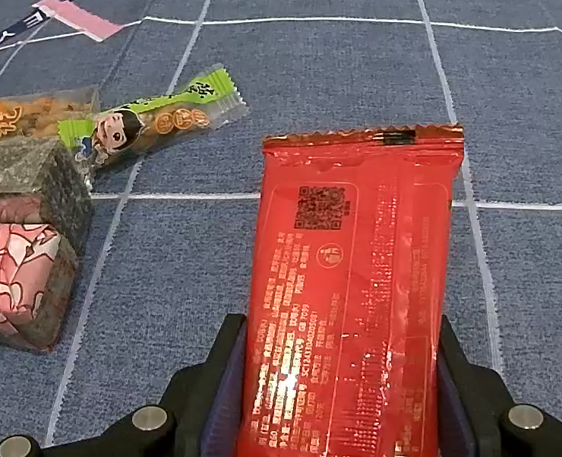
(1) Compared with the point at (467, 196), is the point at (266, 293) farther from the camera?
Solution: no
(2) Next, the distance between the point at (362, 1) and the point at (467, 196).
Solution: 150 mm
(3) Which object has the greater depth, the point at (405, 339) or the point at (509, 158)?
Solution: the point at (509, 158)
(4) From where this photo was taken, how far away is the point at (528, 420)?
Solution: 70 mm
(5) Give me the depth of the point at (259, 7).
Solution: 248 mm
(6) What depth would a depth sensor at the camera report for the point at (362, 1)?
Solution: 244 mm
